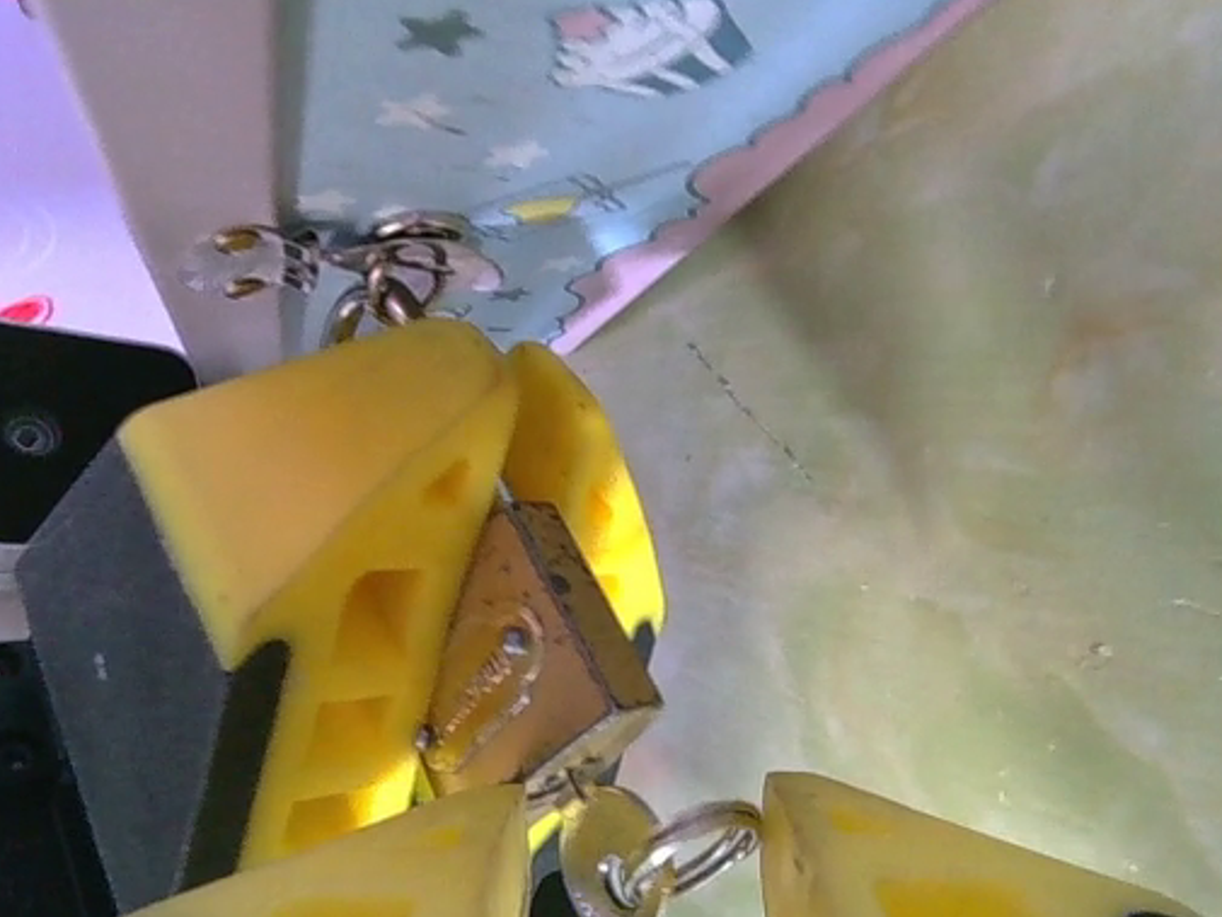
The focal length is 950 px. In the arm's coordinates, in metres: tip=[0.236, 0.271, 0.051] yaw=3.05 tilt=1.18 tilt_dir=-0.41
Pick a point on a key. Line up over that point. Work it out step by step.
Key: at (601, 867)
Spot straight below the gripper: (964, 742)
Error right in the image ≈ -0.002 m
Error up in the image ≈ -0.005 m
Image right, in the arm's axes = (cos(yaw), sin(yaw)) = (cos(3.05), sin(3.05)) = (-0.996, 0.091)
Image up, in the arm's axes = (-sin(yaw), cos(yaw)) = (-0.091, -0.996)
Move = error right × image right + error up × image up = -0.002 × (-0.996, 0.091) + (-0.005) × (-0.091, -0.996) = (0.002, 0.005) m
Target = tip + move = (0.236, 0.271) + (0.002, 0.005) = (0.238, 0.276) m
Distance to move = √(0.002² + 0.005²) = 0.005 m
Already lined up (within 0.02 m)? 0.005 < 0.02, so yes
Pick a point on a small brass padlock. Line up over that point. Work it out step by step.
Small brass padlock: at (538, 652)
Spot straight below the gripper: (964, 742)
Error right in the image ≈ -0.005 m
Error up in the image ≈ 0.018 m
Image right, in the arm's axes = (cos(yaw), sin(yaw)) = (cos(3.05), sin(3.05)) = (-0.996, 0.091)
Image up, in the arm's axes = (-sin(yaw), cos(yaw)) = (-0.091, -0.996)
Move = error right × image right + error up × image up = -0.005 × (-0.996, 0.091) + 0.018 × (-0.091, -0.996) = (0.003, -0.018) m
Target = tip + move = (0.236, 0.271) + (0.003, -0.018) = (0.239, 0.253) m
Distance to move = √(0.003² + (-0.018)²) = 0.018 m
Already lined up (within 0.02 m)? 0.018 < 0.02, so yes
